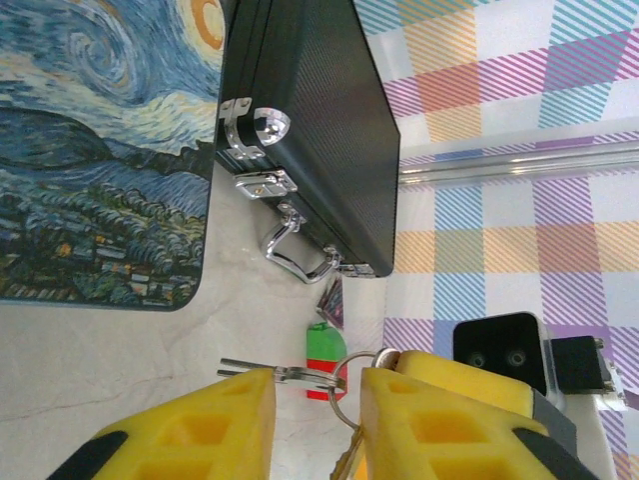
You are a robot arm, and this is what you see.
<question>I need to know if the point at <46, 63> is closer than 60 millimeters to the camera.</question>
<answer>No</answer>
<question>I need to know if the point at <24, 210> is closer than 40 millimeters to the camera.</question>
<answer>No</answer>
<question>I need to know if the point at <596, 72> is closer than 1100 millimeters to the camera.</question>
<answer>Yes</answer>
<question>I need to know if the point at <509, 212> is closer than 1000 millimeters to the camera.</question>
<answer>Yes</answer>
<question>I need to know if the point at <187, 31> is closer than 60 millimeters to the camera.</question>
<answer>No</answer>
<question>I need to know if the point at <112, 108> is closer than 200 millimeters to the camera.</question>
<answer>Yes</answer>
